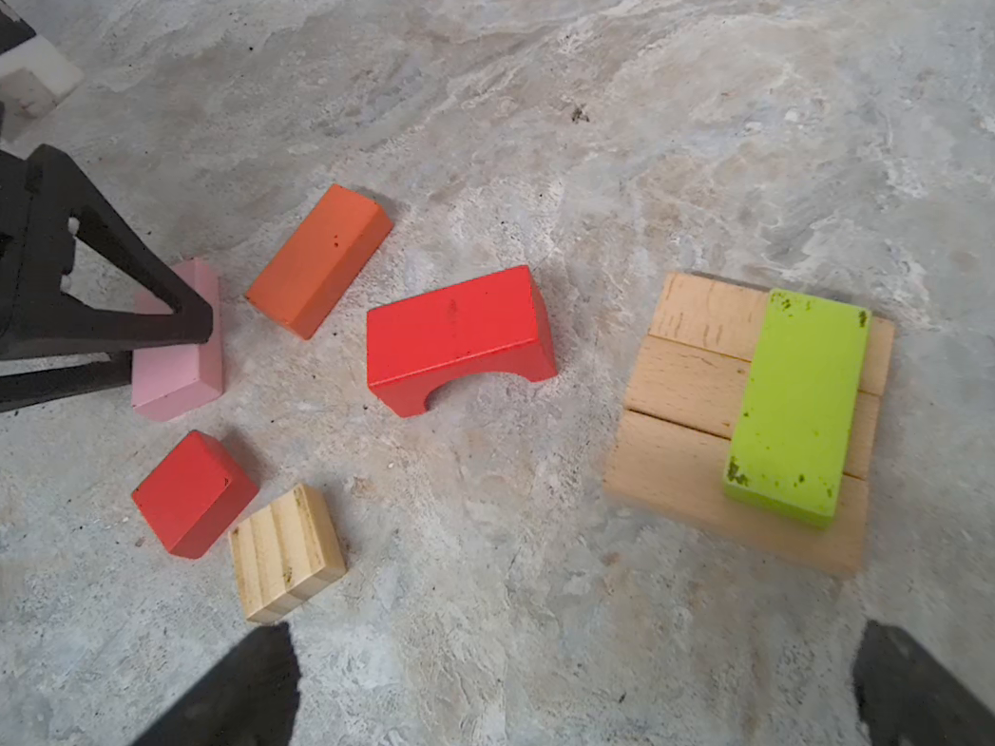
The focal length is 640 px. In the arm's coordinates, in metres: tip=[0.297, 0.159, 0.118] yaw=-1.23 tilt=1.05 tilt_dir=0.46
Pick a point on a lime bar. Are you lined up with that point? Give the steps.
Lime bar: at (785, 470)
Spot straight below the gripper: (644, 701)
Error right in the picture ≈ 0.046 m
Error up in the picture ≈ 0.048 m
Picture right, in the arm's axes = (cos(yaw), sin(yaw)) = (cos(-1.23), sin(-1.23)) = (0.334, -0.942)
Picture up, in the arm's axes = (-sin(yaw), cos(yaw)) = (0.942, 0.334)
Move = error right × picture right + error up × picture up = 0.046 × (0.334, -0.942) + 0.048 × (0.942, 0.334) = (0.061, -0.027) m
Target = tip + move = (0.297, 0.159) + (0.061, -0.027) = (0.358, 0.132) m
Distance to move = √(0.061² + (-0.027)²) = 0.067 m
Lined up (within 0.02 m)? 0.067 ≥ 0.02, so no
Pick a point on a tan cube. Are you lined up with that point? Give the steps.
Tan cube: at (284, 545)
Spot straight below the gripper: (644, 701)
Error right in the picture ≈ -0.113 m
Error up in the picture ≈ 0.043 m
Picture right, in the arm's axes = (cos(yaw), sin(yaw)) = (cos(-1.23), sin(-1.23)) = (0.334, -0.942)
Picture up, in the arm's axes = (-sin(yaw), cos(yaw)) = (0.942, 0.334)
Move = error right × picture right + error up × picture up = -0.113 × (0.334, -0.942) + 0.043 × (0.942, 0.334) = (0.003, 0.121) m
Target = tip + move = (0.297, 0.159) + (0.003, 0.121) = (0.300, 0.280) m
Distance to move = √(0.003² + 0.121²) = 0.121 m
Lined up (within 0.02 m)? 0.121 ≥ 0.02, so no
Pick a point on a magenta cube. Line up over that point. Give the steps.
Magenta cube: at (177, 379)
Spot straight below the gripper: (644, 701)
Error right in the picture ≈ -0.173 m
Error up in the picture ≈ 0.105 m
Picture right, in the arm's axes = (cos(yaw), sin(yaw)) = (cos(-1.23), sin(-1.23)) = (0.334, -0.942)
Picture up, in the arm's axes = (-sin(yaw), cos(yaw)) = (0.942, 0.334)
Move = error right × picture right + error up × picture up = -0.173 × (0.334, -0.942) + 0.105 × (0.942, 0.334) = (0.041, 0.198) m
Target = tip + move = (0.297, 0.159) + (0.041, 0.198) = (0.338, 0.357) m
Distance to move = √(0.041² + 0.198²) = 0.202 m
Lined up before moving (within 0.02 m)? 0.202 ≥ 0.02, so no
